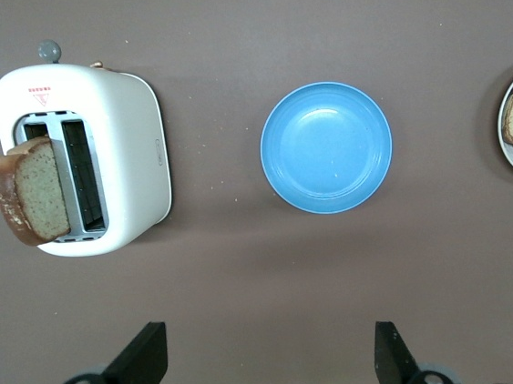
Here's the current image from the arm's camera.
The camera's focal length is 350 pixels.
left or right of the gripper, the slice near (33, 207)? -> left
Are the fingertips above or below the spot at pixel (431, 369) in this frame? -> above
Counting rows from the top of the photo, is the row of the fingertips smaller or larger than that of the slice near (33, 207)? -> larger
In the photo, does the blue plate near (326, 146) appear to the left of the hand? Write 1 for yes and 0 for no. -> 0
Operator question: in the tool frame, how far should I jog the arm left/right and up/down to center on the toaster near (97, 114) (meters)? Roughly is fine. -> 0.21 m to the left and 0.13 m up
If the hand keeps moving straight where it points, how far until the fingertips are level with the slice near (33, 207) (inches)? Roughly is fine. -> 8 in
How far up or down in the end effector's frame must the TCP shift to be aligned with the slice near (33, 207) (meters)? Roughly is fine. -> 0.03 m up
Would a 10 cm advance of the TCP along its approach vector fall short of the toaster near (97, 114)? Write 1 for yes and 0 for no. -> 1
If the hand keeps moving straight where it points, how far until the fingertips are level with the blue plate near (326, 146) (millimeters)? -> 392 mm
